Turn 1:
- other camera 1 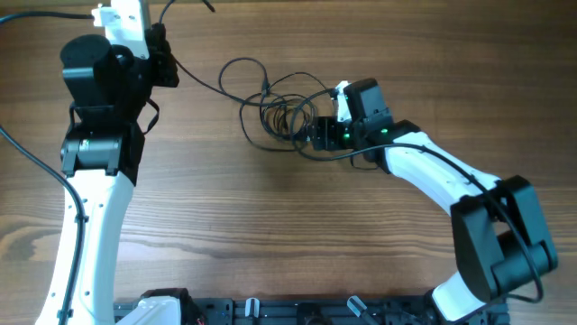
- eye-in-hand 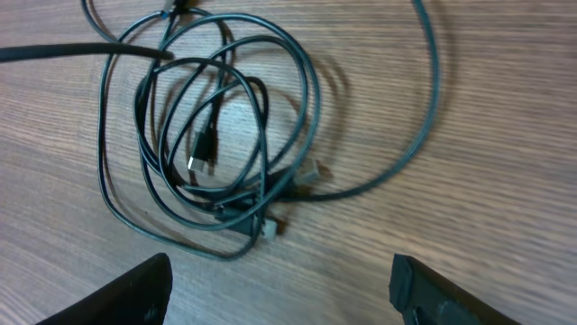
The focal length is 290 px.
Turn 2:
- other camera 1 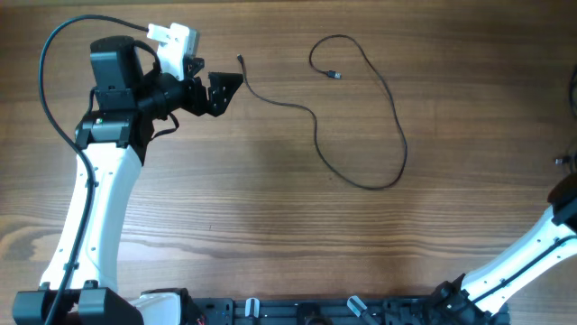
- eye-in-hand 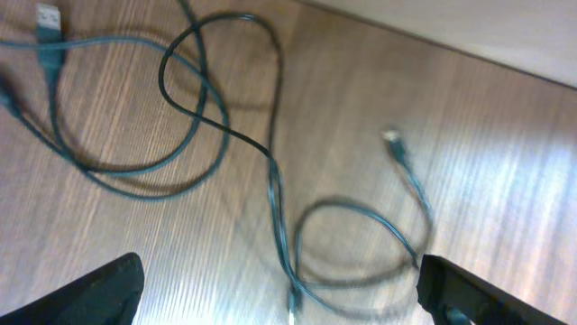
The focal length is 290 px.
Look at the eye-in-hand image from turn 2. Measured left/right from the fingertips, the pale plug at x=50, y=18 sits 168 millimetres to the left.
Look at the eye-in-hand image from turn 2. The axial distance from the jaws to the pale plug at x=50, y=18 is 156 millimetres.
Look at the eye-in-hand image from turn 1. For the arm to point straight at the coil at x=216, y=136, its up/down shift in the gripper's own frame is 12 millimetres up.
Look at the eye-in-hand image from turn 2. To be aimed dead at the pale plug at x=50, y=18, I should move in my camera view up.
